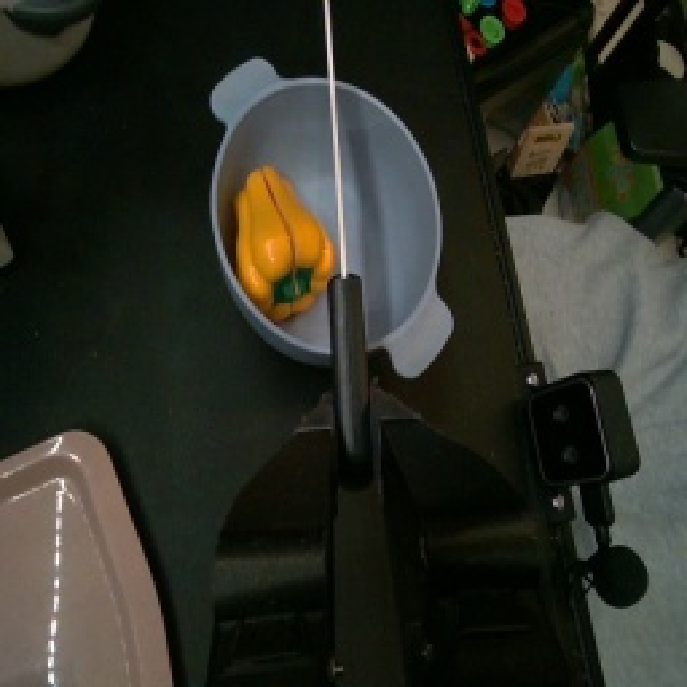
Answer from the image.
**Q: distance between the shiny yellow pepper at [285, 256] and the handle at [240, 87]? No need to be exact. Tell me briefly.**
Approximately 72 mm.

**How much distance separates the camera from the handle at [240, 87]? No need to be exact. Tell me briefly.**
212 mm or so.

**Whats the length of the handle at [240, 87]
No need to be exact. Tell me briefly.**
Somewhere around 36 mm.

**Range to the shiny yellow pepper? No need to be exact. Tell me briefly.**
Estimated at 200 mm.

